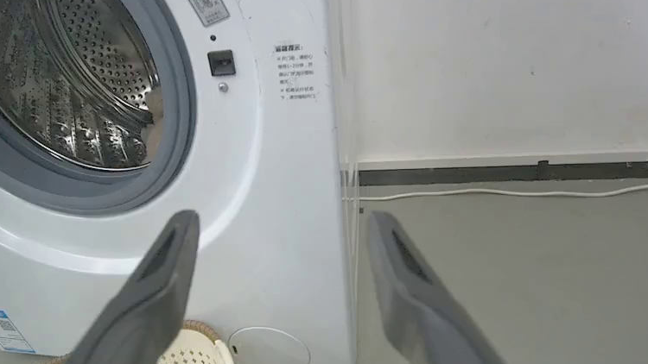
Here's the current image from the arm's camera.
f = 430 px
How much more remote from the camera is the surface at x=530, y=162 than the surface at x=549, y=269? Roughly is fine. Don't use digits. seventeen centimetres
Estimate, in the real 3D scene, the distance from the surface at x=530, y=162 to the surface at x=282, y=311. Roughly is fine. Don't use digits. sixty-nine centimetres
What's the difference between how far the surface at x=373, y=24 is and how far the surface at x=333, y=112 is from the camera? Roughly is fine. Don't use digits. forty-seven centimetres
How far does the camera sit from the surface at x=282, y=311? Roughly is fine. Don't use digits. fifty-one centimetres
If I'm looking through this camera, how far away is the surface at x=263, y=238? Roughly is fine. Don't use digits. forty-five centimetres
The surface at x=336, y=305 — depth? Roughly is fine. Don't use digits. forty-nine centimetres
